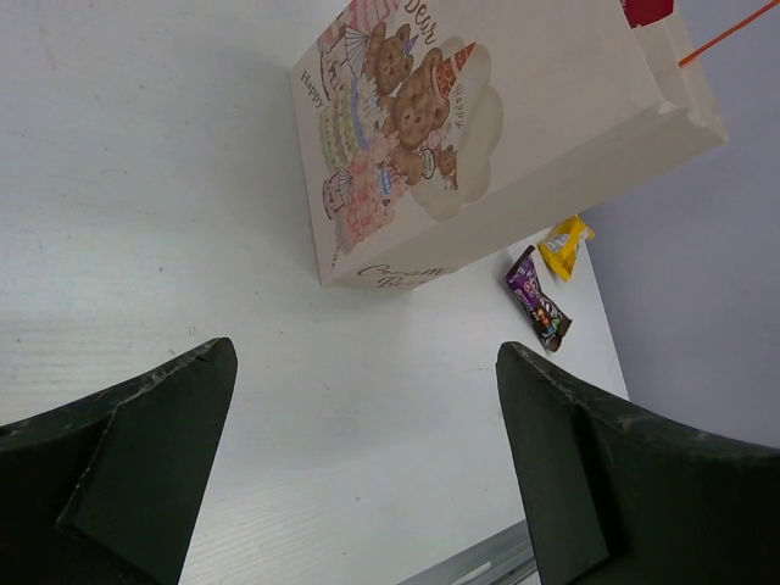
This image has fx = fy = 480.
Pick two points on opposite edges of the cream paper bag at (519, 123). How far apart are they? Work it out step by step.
Actual span ≈ 30.8 cm
Edges: (302, 156), (710, 94)
Span in the image = √((710 - 302)² + (156 - 94)²) = 413 px
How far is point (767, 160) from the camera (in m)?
0.652
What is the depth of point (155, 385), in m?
0.103
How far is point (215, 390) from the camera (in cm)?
13.4
